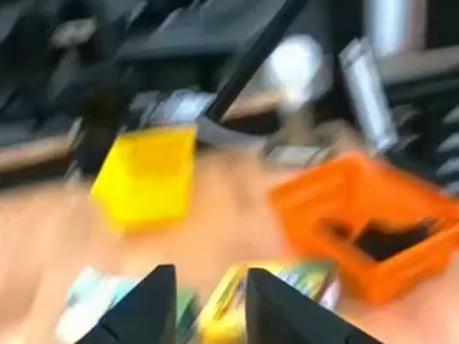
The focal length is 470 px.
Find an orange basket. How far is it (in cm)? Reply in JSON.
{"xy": [353, 192], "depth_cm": 49.4}
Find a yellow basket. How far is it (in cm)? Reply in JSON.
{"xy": [157, 177], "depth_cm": 65.1}
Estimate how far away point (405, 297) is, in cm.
38.9
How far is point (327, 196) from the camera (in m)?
0.489
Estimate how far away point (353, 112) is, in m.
0.660
